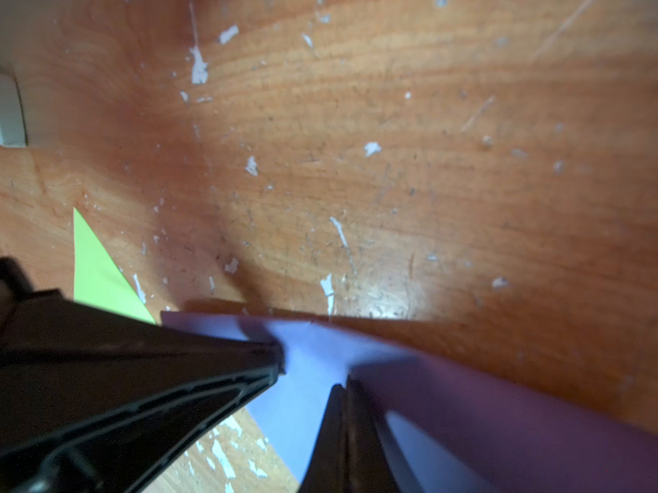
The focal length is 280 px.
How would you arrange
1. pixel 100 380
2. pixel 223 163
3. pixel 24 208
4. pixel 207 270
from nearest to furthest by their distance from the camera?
pixel 100 380 → pixel 223 163 → pixel 207 270 → pixel 24 208

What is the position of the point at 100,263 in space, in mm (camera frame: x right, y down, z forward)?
(-171, 12, 220)

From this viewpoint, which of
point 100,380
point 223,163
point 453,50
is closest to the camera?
point 453,50

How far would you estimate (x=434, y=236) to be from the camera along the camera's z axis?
0.07m

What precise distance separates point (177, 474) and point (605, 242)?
292 millimetres

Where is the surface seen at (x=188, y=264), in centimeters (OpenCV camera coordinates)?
(-7.2, 0.8, 14.8)

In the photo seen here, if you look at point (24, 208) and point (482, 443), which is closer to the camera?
point (482, 443)

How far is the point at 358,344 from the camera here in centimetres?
9.3

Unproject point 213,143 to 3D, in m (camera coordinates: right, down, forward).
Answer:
(-0.047, -0.040, 0.117)

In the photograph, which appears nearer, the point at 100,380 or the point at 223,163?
the point at 100,380

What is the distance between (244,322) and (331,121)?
0.09 m

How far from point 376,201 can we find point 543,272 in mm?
45

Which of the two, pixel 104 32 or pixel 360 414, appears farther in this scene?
pixel 104 32

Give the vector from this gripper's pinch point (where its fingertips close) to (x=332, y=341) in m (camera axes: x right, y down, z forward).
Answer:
(-0.005, -0.017, 0.004)

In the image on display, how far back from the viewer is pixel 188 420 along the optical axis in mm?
107

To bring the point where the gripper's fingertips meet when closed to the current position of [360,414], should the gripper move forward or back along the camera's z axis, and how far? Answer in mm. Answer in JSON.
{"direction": "back", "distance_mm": 19}

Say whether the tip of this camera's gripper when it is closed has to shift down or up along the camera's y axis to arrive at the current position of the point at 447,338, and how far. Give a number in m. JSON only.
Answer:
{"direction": "up", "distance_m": 0.024}

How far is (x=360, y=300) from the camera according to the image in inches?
3.61

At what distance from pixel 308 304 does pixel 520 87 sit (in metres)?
0.09

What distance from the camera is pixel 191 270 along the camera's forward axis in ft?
0.49

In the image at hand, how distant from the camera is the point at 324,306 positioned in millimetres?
102

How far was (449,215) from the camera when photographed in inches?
2.76

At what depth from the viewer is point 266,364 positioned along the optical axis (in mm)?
109

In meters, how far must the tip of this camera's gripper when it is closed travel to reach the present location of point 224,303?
0.07

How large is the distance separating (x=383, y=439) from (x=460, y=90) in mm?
101

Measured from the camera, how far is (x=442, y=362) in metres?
0.08
